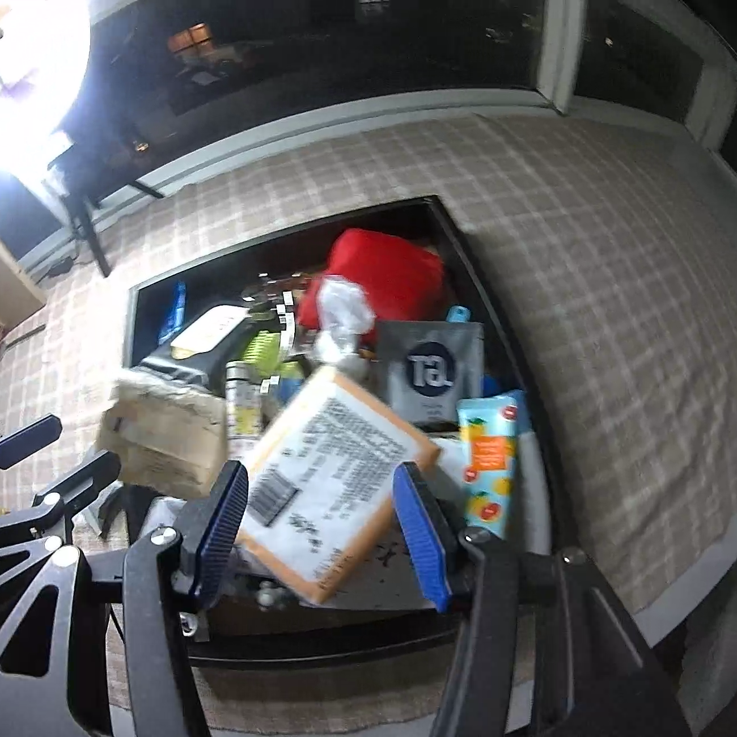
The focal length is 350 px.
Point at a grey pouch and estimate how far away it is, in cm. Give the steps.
Position in the image: (430, 364)
Edge pixels: (428, 424), (430, 321)
Span in the image = sqrt((430 - 428)**2 + (424 - 321)**2) = 103 px
True span ~ 6.7 cm
Depth = focal length * true span / span in the image = 350 * 6.7 / 103 = 22.8 cm
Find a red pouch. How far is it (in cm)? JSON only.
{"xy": [398, 275], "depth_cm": 25.9}
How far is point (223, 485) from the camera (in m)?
0.098
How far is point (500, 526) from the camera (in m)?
0.168
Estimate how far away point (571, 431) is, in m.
0.225
